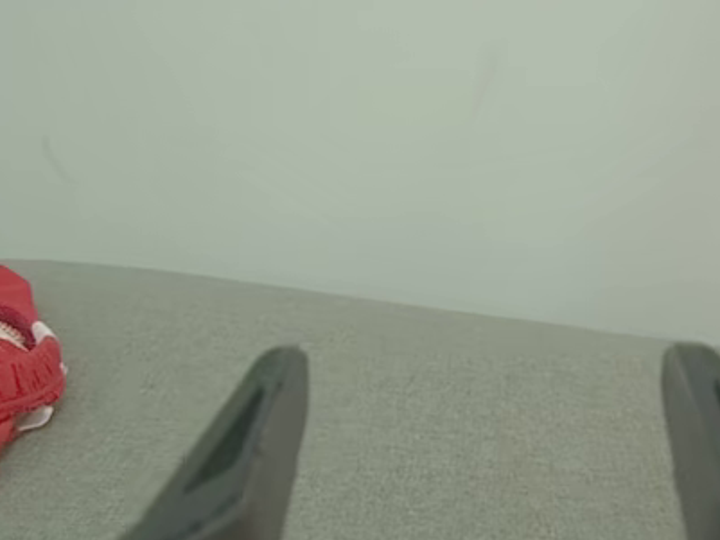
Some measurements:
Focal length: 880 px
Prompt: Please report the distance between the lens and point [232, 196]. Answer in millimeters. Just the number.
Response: 705

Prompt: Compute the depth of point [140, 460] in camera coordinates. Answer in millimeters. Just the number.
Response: 350

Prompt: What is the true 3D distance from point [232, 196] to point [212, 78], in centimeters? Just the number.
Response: 8.9

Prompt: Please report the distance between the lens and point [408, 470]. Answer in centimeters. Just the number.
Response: 34.9

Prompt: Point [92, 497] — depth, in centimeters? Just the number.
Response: 32.8

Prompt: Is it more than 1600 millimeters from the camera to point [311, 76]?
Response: no

